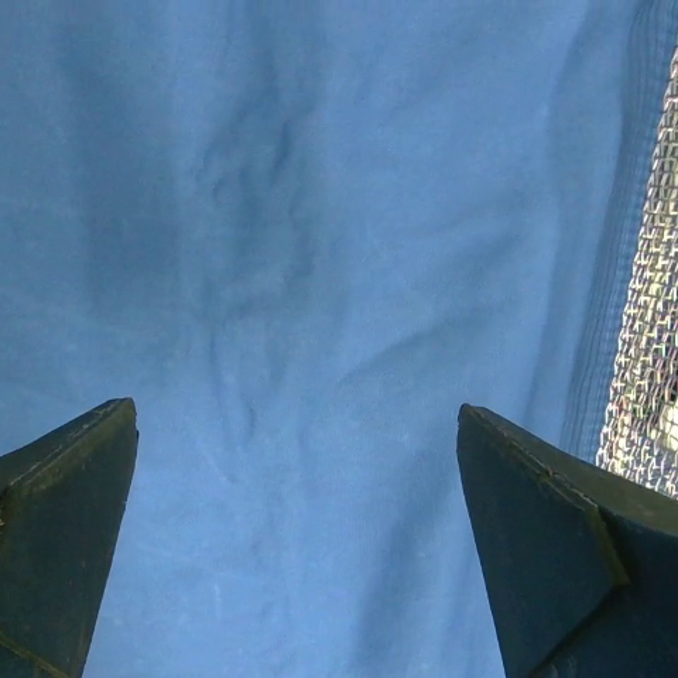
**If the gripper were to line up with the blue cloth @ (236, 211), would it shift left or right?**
left

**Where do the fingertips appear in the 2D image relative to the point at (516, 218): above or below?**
below

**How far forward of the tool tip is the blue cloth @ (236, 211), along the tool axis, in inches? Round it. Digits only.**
3

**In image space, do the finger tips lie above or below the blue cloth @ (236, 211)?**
below

